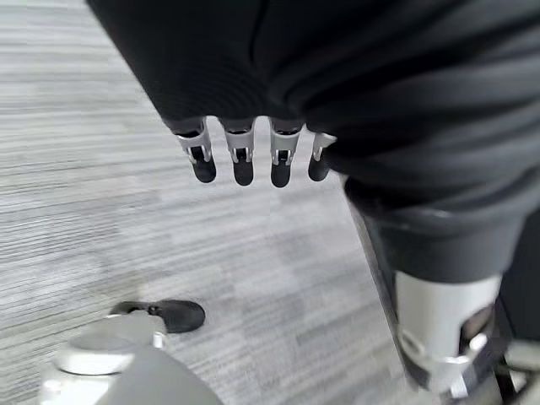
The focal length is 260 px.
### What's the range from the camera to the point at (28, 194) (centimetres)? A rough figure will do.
53cm.

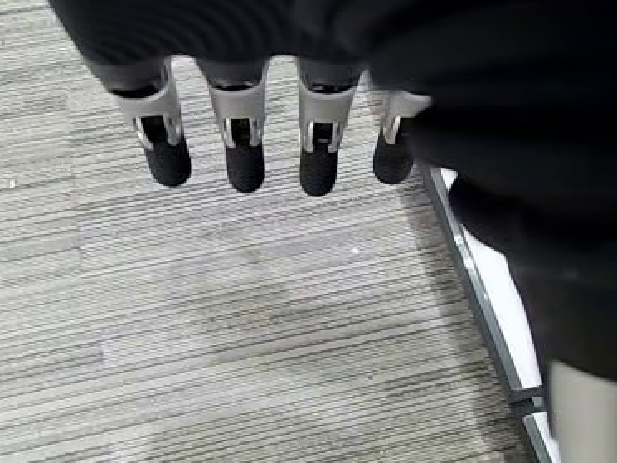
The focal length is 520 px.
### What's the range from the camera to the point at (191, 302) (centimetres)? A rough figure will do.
64cm.

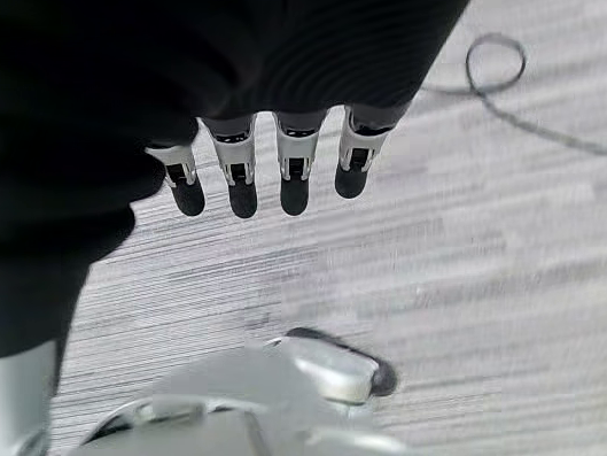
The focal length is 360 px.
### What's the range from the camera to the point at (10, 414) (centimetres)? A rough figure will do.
6cm.

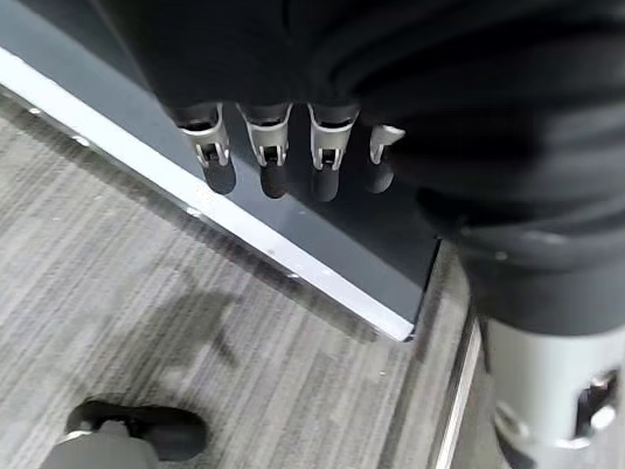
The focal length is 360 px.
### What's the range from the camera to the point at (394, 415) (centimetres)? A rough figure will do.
68cm.

